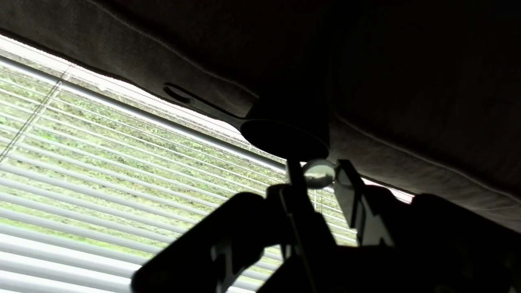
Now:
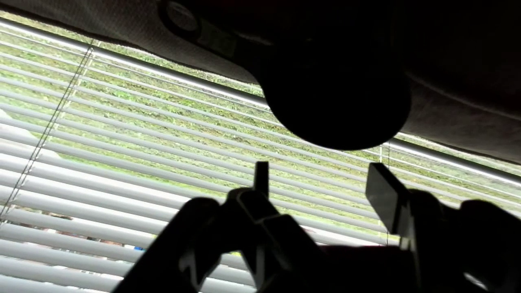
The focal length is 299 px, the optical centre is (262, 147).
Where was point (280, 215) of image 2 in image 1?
on the gripper
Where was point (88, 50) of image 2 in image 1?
[56, 83]
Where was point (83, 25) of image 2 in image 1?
[86, 59]
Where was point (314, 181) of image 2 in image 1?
hidden
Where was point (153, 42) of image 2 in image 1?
[148, 78]
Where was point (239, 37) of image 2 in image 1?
[223, 80]
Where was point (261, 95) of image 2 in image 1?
[216, 137]
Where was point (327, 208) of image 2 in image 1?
hidden
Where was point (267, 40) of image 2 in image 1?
[242, 84]
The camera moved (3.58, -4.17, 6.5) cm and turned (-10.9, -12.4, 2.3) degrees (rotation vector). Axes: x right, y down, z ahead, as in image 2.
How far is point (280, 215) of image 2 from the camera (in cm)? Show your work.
Same point in image 1: it moves with the camera, so can't triangulate
Depth by eye ~ 10.2 cm
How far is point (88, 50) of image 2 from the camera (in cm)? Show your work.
Same point in image 1: (56, 83)
Lens distortion: small
Without the rotation = (56, 83) rotated by (10.9, 12.4, -2.3) degrees = (129, 38)
Disparity in x = 129 - 88 = 41 px
Pixels from centre = 129 - 262 = -133 px
Depth = (focal length * move right - pixels from centre * move ahead) / disparity = (299 * 3.58 - (-133) * 6.5) / 41 = (1070.42 - (-864.5)) / 41 = 1934.92 / 41 = 47.2 cm
